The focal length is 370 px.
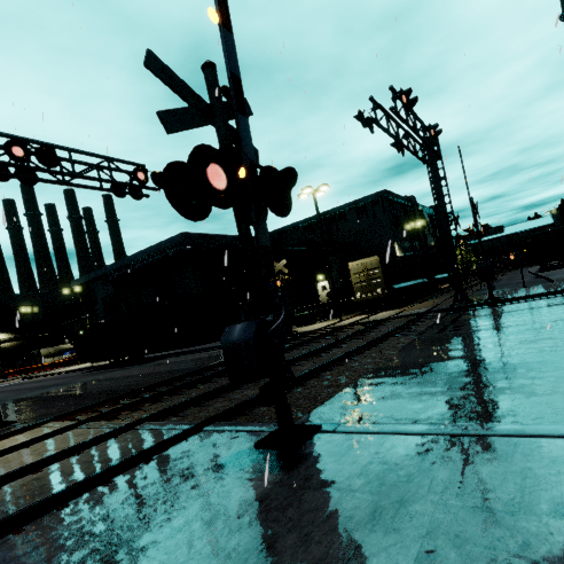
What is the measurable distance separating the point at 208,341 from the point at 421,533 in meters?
33.8

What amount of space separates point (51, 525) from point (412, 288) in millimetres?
31129

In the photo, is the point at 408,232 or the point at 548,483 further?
the point at 408,232

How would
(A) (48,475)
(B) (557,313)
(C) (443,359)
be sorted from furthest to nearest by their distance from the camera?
(B) (557,313), (C) (443,359), (A) (48,475)

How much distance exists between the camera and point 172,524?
3.30 meters

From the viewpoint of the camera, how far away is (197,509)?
3471 mm

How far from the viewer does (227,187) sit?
4567 millimetres

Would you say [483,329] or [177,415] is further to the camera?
[483,329]

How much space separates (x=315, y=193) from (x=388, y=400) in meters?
23.6

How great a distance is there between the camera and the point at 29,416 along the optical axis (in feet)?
46.7

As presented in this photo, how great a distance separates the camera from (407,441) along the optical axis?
12.8 ft

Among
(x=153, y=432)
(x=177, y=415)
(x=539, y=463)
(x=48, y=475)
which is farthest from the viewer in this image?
(x=177, y=415)

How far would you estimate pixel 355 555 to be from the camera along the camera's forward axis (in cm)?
234

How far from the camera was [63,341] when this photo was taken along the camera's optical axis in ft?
236

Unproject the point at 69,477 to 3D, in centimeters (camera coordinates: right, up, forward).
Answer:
(-309, -287, 528)

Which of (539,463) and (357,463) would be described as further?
(357,463)

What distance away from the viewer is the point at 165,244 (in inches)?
1435

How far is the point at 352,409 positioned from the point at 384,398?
0.70m

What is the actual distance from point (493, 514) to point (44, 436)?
9.05m

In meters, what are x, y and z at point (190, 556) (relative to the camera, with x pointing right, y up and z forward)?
(-0.71, -2.17, 2.75)

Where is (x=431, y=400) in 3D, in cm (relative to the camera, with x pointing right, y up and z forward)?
(250, -199, 586)

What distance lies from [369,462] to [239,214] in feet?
11.2

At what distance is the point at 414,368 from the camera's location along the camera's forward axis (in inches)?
327
